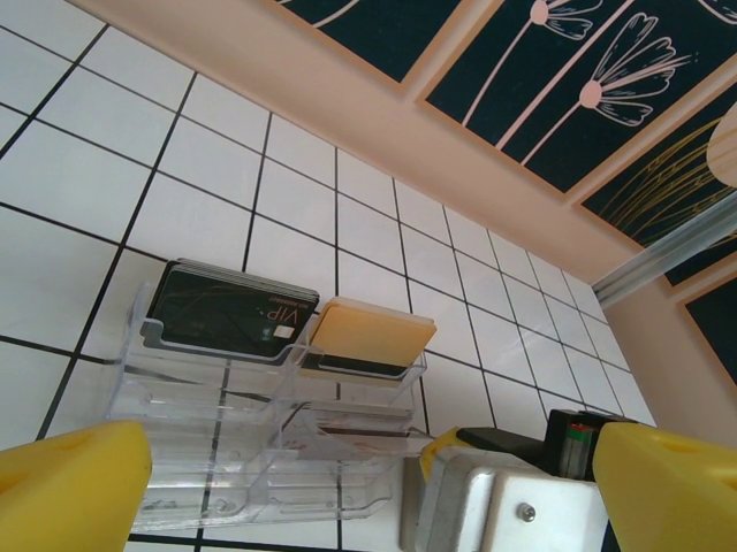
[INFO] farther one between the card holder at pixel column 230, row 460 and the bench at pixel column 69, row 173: The bench.
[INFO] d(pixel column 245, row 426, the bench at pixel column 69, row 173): 9.8 inches.
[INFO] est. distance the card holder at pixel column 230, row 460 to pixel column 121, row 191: 9.5 inches.
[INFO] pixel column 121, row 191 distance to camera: 15.2 inches.
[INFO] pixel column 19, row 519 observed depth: 2.4 inches.
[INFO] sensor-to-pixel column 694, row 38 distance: 22.9 inches.
